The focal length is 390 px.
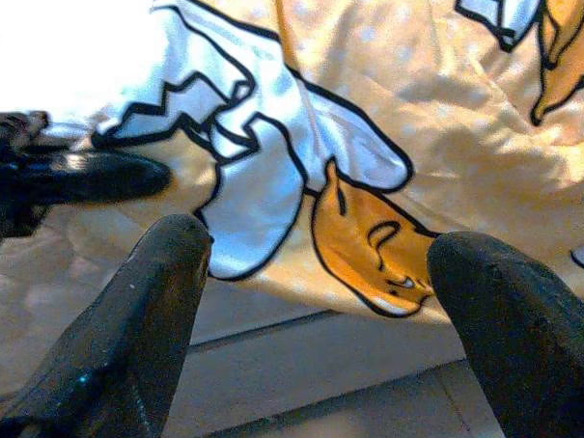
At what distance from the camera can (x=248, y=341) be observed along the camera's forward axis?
470 millimetres

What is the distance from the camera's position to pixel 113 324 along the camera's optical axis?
62 millimetres

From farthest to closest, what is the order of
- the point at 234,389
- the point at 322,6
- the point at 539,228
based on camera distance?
the point at 234,389, the point at 539,228, the point at 322,6

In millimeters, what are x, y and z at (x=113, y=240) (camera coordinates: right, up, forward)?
(-104, -13, 229)

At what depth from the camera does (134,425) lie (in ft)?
0.203

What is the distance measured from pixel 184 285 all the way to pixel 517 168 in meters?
0.315

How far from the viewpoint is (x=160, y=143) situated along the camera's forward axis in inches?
8.38

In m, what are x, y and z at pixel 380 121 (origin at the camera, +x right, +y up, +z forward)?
(0.067, 0.074, 0.297)

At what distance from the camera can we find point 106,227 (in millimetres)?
222

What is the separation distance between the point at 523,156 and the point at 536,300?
287 mm

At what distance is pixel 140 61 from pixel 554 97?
0.327 metres

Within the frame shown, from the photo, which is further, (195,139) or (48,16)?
(48,16)

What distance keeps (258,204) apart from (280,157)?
0.116 ft

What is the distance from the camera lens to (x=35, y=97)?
28.3 centimetres

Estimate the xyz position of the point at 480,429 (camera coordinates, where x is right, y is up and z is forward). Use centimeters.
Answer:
(29.6, -33.2, 62.3)

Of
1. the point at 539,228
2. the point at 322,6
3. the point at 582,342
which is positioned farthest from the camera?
the point at 539,228

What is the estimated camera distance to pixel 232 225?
0.260 meters

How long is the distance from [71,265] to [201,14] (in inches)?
9.39

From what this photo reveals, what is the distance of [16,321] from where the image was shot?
1.231 feet

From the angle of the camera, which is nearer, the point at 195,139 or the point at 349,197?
the point at 195,139

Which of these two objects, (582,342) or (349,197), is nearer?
(582,342)

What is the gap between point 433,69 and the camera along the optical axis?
27.6cm

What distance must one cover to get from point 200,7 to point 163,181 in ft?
0.494
